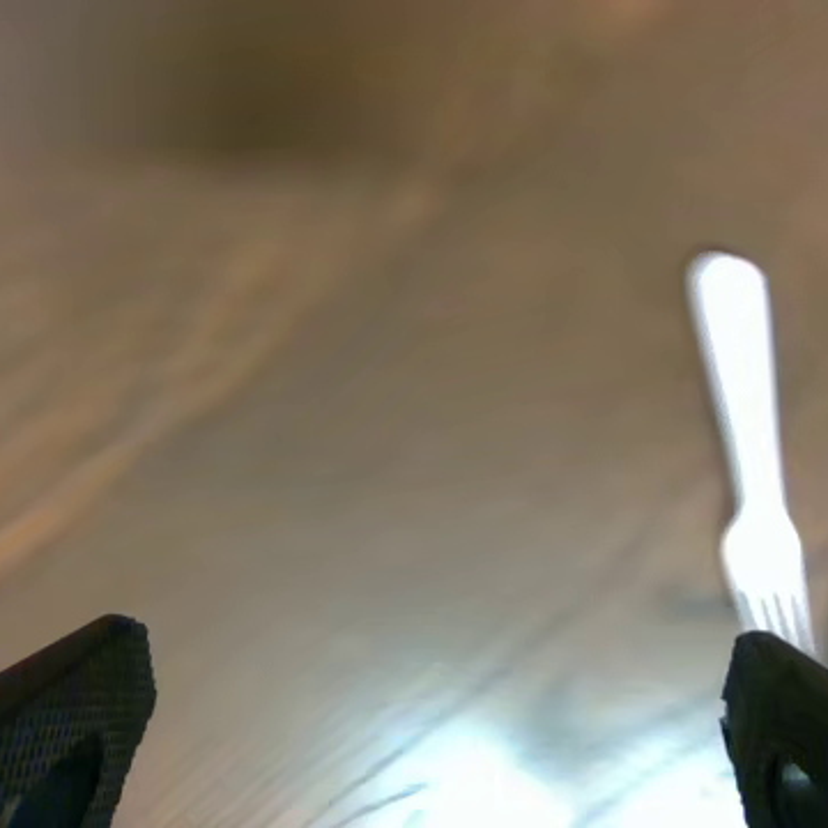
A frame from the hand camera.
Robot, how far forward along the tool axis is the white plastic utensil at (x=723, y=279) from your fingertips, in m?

About 0.229 m.

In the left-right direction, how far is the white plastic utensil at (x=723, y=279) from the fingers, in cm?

Right by 11.8 cm.

